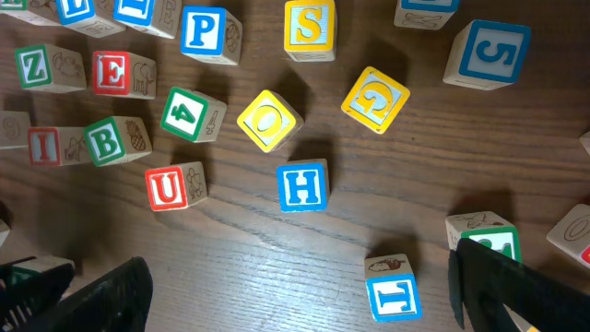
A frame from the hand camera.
Question: Sweeping your eyes across from the left edge, would the block at column 490, row 44 be seen before or after the midpoint?
Options: before | after
Answer: after

Question: Is the pixel column number of the block at column 490, row 44 higher than that of the image's centre column?
Options: yes | no
Answer: yes

